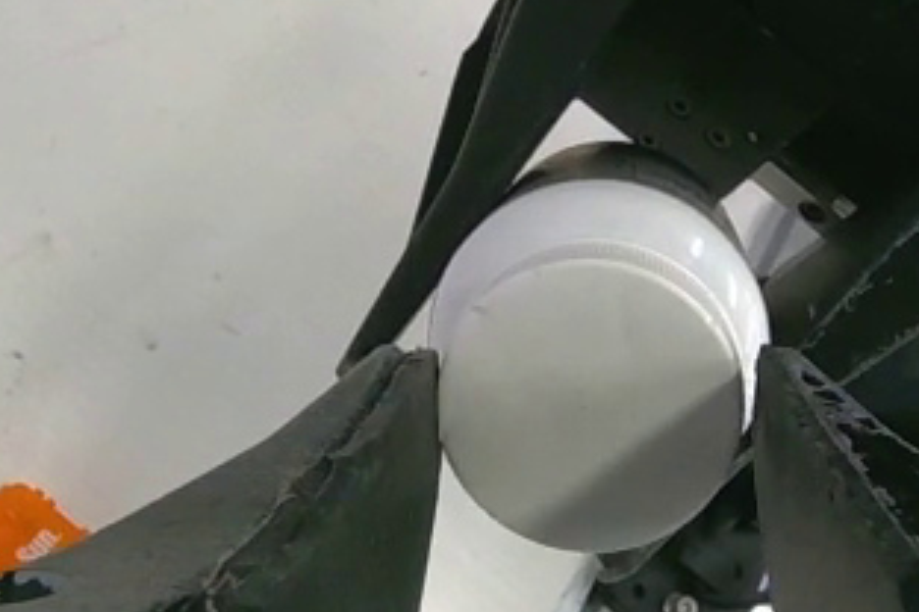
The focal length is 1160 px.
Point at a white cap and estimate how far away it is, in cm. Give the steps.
Position in the image: (602, 319)
Opposite edges: (547, 544), (634, 180)
Span in pixels = sqrt((634 - 547)^2 + (544 - 180)^2) = 374 px
Real span: about 5.0 cm
Depth = focal length * real span / span in pixels = 1160 * 5.0 / 374 = 15.5 cm
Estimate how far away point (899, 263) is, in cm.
18.0
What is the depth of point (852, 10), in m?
0.186
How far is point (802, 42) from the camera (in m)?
0.196
